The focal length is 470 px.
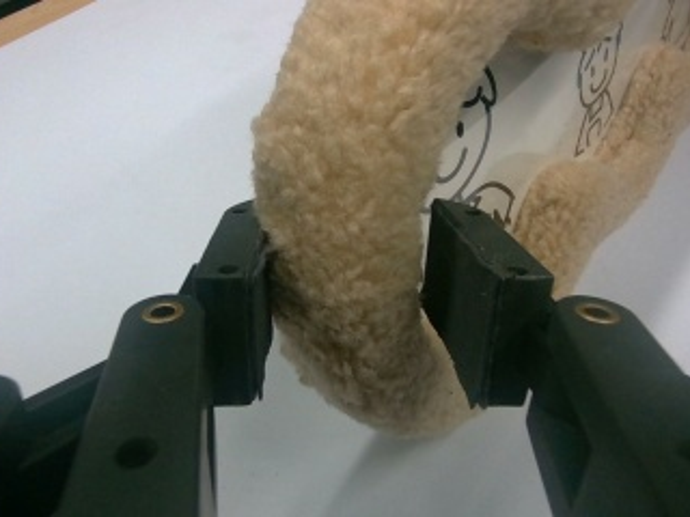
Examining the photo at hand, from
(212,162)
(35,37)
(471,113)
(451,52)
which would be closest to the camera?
(451,52)

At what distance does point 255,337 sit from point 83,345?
127 mm

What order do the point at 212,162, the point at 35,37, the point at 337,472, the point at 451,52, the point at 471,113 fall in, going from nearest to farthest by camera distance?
the point at 451,52, the point at 471,113, the point at 337,472, the point at 212,162, the point at 35,37

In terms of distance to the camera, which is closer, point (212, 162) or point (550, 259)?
point (550, 259)

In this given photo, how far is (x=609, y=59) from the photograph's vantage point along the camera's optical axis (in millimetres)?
166

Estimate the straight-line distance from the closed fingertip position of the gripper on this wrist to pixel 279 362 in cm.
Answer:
7.6

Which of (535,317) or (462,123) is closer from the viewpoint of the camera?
(535,317)

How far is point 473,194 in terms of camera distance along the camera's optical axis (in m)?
0.13

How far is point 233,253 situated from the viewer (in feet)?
0.27

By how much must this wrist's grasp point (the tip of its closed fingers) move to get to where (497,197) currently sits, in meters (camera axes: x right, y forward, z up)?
(0.046, 0.036, 0.014)

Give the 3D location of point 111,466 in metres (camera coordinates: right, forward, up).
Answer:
(-0.025, 0.048, -0.022)

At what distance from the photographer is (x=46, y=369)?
16.7 cm

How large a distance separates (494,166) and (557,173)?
34mm

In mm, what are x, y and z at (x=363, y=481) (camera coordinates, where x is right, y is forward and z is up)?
(5, 142, -68)

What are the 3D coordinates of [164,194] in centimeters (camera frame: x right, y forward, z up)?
(-8.7, 22.1, 3.1)

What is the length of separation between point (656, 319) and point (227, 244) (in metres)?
0.16

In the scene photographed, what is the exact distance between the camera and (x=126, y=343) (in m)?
0.07

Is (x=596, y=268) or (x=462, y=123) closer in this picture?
(x=462, y=123)

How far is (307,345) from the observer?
0.09m

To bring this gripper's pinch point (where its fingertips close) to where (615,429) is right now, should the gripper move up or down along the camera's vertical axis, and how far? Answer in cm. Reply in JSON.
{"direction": "down", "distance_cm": 2.5}

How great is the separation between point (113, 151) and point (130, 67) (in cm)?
8.6

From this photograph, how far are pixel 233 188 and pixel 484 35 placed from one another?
16.5 cm

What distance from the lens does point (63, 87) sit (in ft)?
0.93

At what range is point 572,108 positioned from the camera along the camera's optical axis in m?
0.16

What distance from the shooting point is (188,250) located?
199mm

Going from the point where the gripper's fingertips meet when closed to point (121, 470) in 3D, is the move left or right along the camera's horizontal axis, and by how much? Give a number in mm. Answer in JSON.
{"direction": "left", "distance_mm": 23}

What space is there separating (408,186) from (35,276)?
18.5 cm
